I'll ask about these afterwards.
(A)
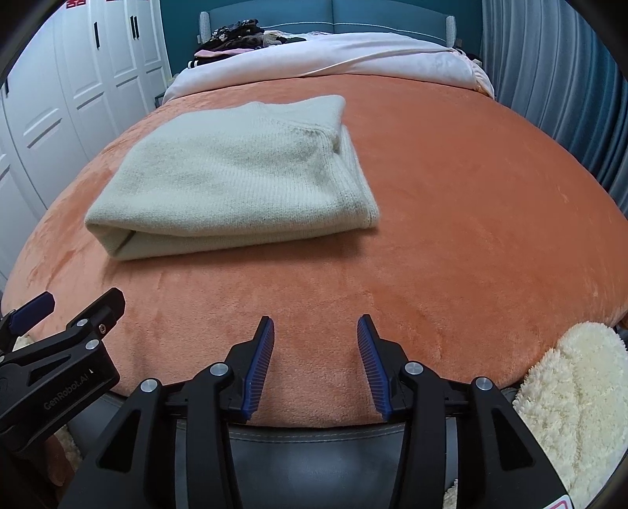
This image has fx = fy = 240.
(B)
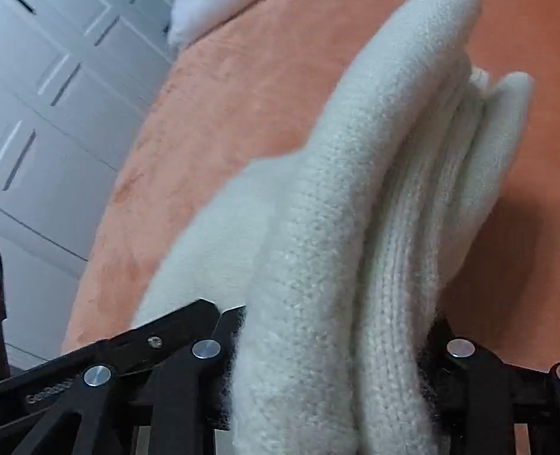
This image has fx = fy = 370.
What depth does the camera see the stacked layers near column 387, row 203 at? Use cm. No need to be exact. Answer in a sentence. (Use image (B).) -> The z-distance from the camera to the stacked layers near column 387, row 203 is 9 centimetres.
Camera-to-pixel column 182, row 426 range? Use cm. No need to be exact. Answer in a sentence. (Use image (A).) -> From the lens, pixel column 182, row 426 is about 10 centimetres away.
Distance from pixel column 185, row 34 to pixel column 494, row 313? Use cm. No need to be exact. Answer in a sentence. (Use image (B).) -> In the real scene, pixel column 494, row 313 and pixel column 185, row 34 are separated by 103 centimetres, point to point.
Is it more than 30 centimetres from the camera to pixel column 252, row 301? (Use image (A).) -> no
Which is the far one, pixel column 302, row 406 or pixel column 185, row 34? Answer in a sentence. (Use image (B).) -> Depth comparison of pixel column 302, row 406 and pixel column 185, row 34: the farther is pixel column 185, row 34.
